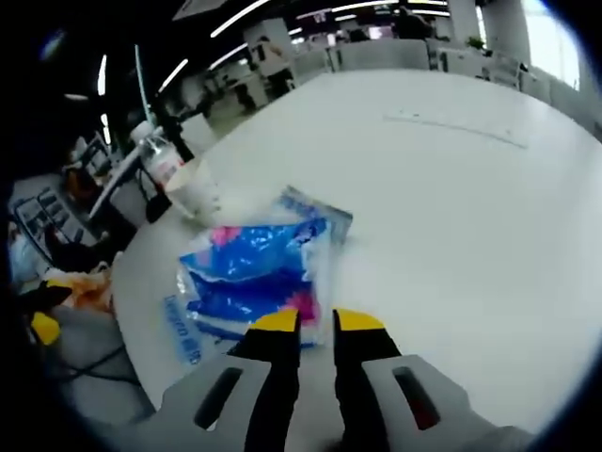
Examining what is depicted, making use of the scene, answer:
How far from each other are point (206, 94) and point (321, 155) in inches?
192.61

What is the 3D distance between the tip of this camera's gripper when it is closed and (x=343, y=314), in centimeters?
3.5

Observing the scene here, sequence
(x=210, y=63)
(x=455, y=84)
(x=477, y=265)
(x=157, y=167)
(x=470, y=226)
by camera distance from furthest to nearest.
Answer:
(x=210, y=63), (x=455, y=84), (x=157, y=167), (x=470, y=226), (x=477, y=265)

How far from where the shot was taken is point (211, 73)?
3.216 meters

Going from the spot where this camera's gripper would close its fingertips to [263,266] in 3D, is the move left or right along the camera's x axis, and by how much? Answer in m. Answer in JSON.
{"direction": "left", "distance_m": 0.047}

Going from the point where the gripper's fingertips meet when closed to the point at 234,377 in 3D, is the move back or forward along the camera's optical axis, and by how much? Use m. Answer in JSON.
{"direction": "back", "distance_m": 0.079}

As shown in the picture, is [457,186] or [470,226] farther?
[457,186]

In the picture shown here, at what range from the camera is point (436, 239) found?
151 mm

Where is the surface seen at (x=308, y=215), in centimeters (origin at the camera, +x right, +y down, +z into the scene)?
(-0.2, -0.6, 19.5)

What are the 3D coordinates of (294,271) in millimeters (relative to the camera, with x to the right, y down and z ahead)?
(-11, 35, 137)

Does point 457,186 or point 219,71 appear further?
point 219,71

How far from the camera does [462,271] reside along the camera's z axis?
0.410 feet

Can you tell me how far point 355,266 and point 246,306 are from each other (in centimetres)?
9.5

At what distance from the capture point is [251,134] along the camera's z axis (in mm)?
461

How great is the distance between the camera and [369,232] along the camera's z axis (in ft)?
0.589

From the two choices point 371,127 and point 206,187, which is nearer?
point 206,187

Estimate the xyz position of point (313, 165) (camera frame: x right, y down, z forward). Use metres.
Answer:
(0.004, -0.079, 0.277)

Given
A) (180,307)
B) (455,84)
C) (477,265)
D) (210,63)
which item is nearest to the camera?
(477,265)

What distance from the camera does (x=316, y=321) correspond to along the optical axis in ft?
0.415

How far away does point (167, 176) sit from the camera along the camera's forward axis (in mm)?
227

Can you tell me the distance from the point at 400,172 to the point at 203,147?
6.084ft

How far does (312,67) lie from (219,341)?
111.12 inches

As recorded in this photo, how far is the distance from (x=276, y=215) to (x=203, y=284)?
0.344 feet

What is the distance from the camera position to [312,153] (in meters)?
0.299

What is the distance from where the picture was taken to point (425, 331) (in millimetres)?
109

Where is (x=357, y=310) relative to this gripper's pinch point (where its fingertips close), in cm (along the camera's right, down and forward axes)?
(2.4, 1.2, 1.0)

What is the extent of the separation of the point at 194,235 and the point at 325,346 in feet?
0.781
